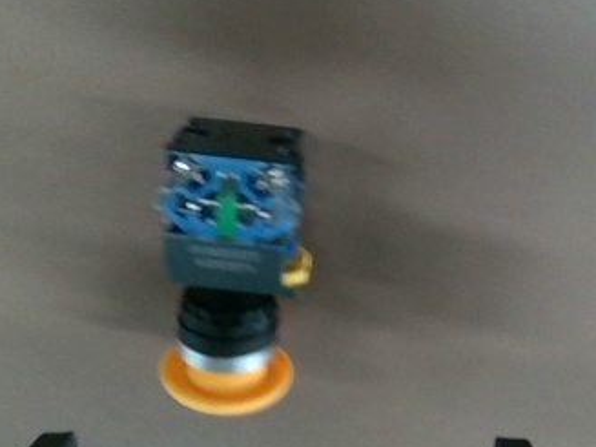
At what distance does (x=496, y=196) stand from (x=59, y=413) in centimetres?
16.7

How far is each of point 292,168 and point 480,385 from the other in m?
0.106

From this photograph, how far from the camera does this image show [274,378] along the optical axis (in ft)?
0.692

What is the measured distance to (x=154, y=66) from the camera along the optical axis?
19.5 centimetres

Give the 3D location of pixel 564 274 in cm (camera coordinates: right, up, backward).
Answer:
(8.2, -1.6, -21.4)

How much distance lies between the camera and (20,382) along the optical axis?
0.249 meters

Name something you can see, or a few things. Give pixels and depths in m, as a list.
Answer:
- yellow button (226, 285): 0.191 m

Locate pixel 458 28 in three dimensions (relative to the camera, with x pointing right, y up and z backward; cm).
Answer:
(4.3, 5.2, -18.3)

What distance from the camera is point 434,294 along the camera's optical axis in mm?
220

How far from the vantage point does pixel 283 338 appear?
0.233m

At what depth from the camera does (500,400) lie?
0.237 metres

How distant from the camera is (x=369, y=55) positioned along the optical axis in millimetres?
189

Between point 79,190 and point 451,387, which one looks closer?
point 79,190

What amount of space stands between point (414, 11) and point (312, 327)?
0.104 metres

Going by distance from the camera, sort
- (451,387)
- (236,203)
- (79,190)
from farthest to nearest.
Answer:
(451,387) → (79,190) → (236,203)

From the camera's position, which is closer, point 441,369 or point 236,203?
point 236,203

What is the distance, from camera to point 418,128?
19.7cm
